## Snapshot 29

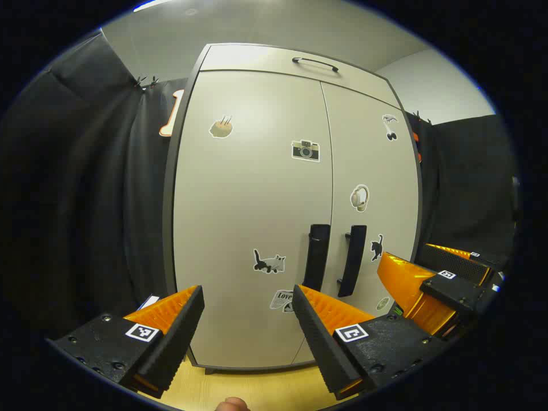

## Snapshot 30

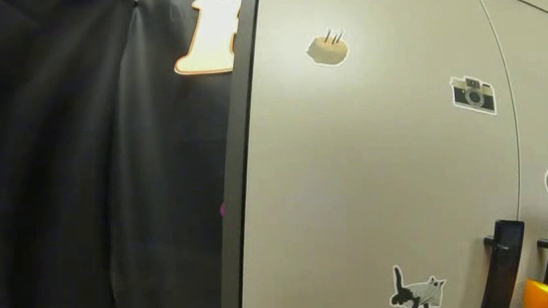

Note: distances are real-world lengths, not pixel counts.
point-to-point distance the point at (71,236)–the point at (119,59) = 55 cm.
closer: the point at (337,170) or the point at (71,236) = The point at (337,170).
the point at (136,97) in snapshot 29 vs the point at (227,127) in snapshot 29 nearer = The point at (227,127) in snapshot 29.
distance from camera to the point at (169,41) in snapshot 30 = 80 cm.
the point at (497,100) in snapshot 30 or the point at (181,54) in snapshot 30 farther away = The point at (181,54) in snapshot 30.
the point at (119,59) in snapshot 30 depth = 78 cm.
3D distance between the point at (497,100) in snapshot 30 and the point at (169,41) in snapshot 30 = 79 cm.
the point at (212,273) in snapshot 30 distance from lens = 67 cm.
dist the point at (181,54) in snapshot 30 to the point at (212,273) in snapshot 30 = 63 cm.
